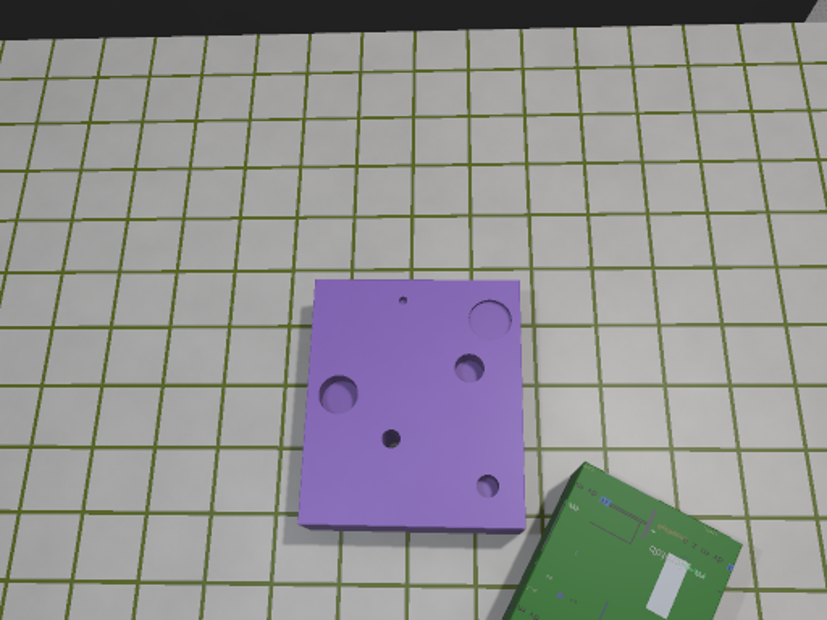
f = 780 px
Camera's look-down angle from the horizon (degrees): 70
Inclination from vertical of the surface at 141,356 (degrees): 90
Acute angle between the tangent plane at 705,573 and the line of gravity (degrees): 90
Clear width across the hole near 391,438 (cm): 1.4
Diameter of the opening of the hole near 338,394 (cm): 3.1
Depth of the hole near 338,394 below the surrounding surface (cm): 1.9
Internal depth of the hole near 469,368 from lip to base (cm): 2.0
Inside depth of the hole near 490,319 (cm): 0.5
